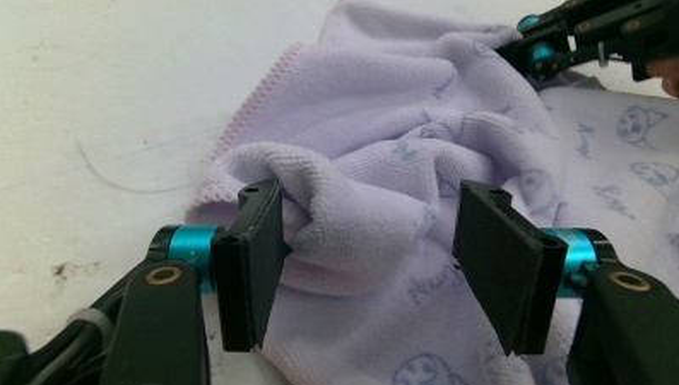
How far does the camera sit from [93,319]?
61 millimetres

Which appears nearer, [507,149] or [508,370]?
[508,370]

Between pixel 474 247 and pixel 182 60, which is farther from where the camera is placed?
pixel 182 60

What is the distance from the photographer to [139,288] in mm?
62

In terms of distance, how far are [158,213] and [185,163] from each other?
25 millimetres

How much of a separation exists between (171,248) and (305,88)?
0.092m

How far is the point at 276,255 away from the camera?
0.089m

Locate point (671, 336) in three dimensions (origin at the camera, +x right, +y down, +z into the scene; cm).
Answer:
(4.8, 2.1, 5.5)

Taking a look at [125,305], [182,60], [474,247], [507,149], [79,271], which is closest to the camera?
[125,305]

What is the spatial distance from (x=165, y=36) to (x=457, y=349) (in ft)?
0.653

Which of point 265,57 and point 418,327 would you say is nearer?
point 418,327

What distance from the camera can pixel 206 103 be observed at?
0.170 m

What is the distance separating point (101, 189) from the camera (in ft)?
0.436

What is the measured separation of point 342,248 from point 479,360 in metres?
0.047

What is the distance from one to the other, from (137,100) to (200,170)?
0.162ft

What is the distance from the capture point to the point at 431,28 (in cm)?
21.5

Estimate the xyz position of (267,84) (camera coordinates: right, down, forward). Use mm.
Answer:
(-28, -42, 142)

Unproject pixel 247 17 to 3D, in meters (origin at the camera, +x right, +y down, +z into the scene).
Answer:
(-0.056, -0.105, 0.221)

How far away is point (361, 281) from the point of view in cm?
11.0

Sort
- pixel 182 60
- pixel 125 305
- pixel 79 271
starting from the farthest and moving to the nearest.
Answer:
pixel 182 60 > pixel 79 271 > pixel 125 305

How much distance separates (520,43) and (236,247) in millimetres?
219

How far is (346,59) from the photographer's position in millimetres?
158

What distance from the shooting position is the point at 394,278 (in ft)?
0.393
